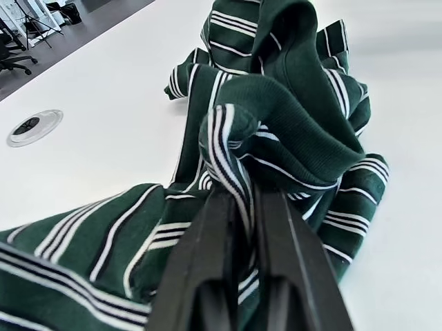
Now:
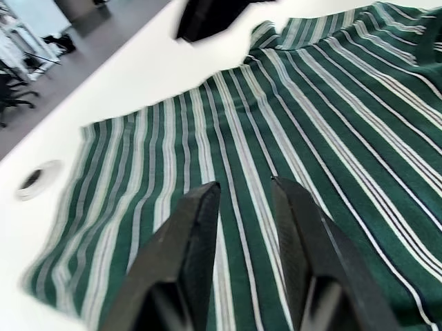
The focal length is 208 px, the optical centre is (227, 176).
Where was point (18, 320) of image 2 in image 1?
out of view
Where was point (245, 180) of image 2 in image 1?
moved
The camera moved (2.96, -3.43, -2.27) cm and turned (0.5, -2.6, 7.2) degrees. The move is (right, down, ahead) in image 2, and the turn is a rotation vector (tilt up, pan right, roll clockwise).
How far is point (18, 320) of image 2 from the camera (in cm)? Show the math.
Same point in image 1: out of view, so can't triangulate
Depth ≈ 18.4 cm
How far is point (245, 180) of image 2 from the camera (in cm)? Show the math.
Same point in image 1: it moved, so can't triangulate
Depth ≈ 20.4 cm
